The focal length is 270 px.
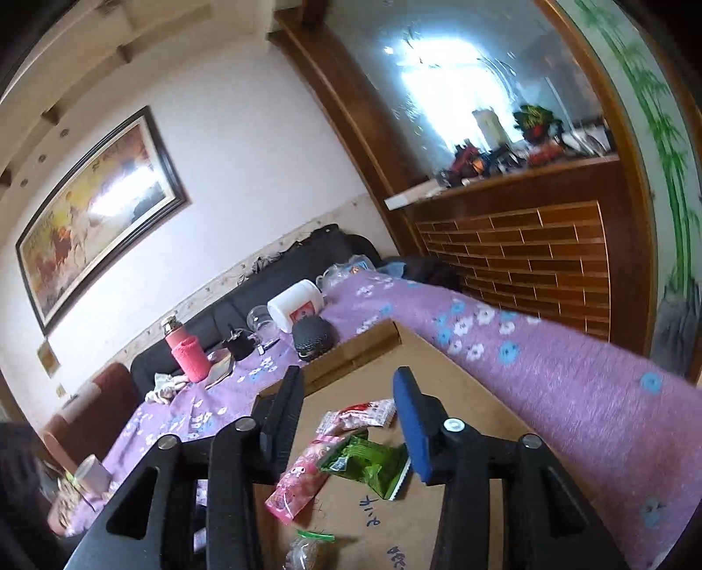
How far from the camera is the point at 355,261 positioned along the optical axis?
4.486ft

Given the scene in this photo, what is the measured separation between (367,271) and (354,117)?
1.099 metres

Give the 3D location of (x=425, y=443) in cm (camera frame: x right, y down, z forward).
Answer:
(2.3, 4.0, 6.8)

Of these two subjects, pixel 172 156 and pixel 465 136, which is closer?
pixel 465 136

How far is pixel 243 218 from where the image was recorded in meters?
1.667

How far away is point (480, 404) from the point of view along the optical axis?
0.173m

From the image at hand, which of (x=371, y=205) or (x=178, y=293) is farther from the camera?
(x=371, y=205)

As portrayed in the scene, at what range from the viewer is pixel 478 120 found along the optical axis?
0.771 m

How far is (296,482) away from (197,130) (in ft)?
7.047

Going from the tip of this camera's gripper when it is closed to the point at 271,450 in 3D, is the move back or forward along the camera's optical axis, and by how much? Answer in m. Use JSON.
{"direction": "back", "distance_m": 0.059}

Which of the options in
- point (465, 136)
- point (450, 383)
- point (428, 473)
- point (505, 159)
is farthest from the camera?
point (465, 136)

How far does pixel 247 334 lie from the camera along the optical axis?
652 millimetres

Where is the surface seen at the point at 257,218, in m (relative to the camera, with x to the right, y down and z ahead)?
(-0.606, -0.573, 1.695)

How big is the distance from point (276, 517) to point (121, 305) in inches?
81.43

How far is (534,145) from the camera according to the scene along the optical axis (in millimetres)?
549

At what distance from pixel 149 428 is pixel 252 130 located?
1.898 meters

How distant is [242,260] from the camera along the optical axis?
171.2cm

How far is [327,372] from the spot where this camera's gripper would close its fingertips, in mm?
217

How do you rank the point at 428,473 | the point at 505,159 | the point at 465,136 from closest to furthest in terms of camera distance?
the point at 428,473 < the point at 505,159 < the point at 465,136

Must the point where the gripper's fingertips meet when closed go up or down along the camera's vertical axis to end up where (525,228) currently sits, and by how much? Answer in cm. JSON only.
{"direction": "up", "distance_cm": 27.1}

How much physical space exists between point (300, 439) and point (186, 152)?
79.64 inches

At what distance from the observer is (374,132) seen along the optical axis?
4.265ft

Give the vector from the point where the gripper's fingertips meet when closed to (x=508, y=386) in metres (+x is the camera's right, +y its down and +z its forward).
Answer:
(0.137, 0.035, 0.064)

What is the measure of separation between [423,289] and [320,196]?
1561 millimetres

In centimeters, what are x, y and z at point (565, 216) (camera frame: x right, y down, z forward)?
(60.6, -23.9, 53.6)

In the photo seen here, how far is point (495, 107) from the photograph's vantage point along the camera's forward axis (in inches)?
26.01

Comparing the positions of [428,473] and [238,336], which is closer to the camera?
[428,473]
